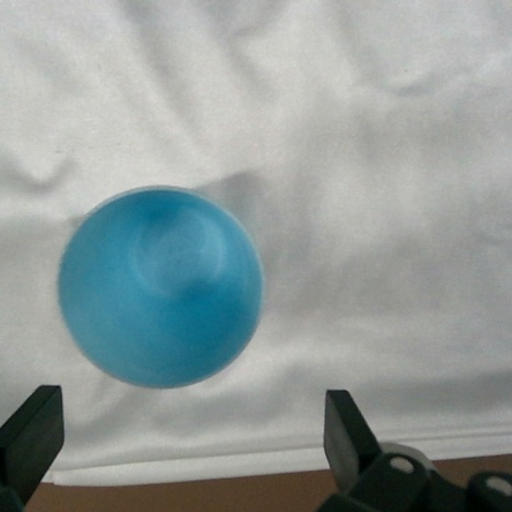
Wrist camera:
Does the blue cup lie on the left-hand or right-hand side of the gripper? left
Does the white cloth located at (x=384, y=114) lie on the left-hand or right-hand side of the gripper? right
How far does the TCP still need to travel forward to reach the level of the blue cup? 1.9 centimeters
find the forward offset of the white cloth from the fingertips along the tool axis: 8.4 centimeters
